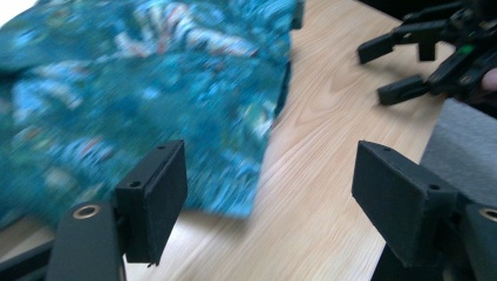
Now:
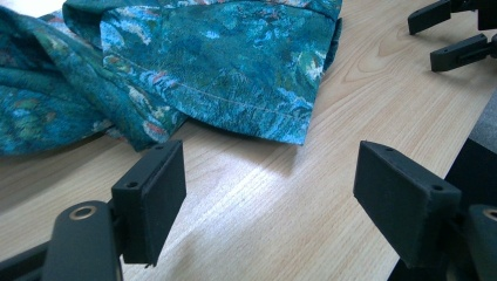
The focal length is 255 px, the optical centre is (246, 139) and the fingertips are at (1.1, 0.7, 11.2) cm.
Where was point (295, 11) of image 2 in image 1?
[242, 60]
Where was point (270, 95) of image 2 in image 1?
[215, 160]
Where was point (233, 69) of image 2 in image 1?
[176, 132]
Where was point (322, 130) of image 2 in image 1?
[273, 186]
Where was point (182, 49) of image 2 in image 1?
[117, 112]
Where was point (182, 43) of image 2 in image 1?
[116, 105]
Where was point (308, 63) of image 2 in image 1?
[256, 119]
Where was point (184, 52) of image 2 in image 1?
[119, 114]
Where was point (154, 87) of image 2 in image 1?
[83, 162]
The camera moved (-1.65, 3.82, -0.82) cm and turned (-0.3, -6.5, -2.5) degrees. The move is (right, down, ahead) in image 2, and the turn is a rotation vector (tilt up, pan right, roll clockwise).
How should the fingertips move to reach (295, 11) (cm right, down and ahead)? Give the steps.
In image 1: (242, 60)
Lens distortion: small
Corrected for the turn = (242, 60) rotated by (0.3, 6.5, 2.5) degrees = (275, 59)
Disparity in y = 59 − 11 = 48 px
Pixels from centre = 59 − 139 = -80 px
Depth = (focal length × move down − pixels from centre × move ahead) ÷ disparity = (255 × 3.82 − (-80) × (-0.82)) ÷ 48 = (974.1 − 65.6) ÷ 48 = 908.5 ÷ 48 = 18.9 cm
Right of the camera ≈ 3.6 cm
Down from the camera ≈ -9.7 cm
From the fingertips = (right, down, depth) − fingertips = (3.6, -9.7, 18.9) − (1.1, 0.7, 11.2) = (2.5, -10.4, 7.7) cm
Between the fingers? no
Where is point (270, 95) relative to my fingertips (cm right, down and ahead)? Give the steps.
In image 1: (215, 160)
Lens distortion: small
Corrected for the turn = (215, 160) rotated by (0.3, 6.5, 2.5) degrees = (243, 158)
Disparity in y = 158 − 95 = 63 px
Pixels from centre = 158 − 139 = 19 px
Depth = (focal length × move down − pixels from centre × move ahead) ÷ disparity = (255 × 3.82 − 19 × (-0.82)) ÷ 63 = (974.1 − (-15.58)) ÷ 63 = 989.68 ÷ 63 = 15.7 cm
Right of the camera = (x − centre x) × depth ÷ focal length = (270 − 246) × 15.7 ÷ 255 = 1.5 cm
Down from the camera = (y − centre y) × depth ÷ focal length = (95 − 139) × 15.7 ÷ 255 = -2.7 cm
From the fingertips = (right, down, depth) − fingertips = (1.5, -2.7, 15.7) − (1.1, 0.7, 11.2) = (0.4, -3.4, 4.5) cm
Between the fingers? no
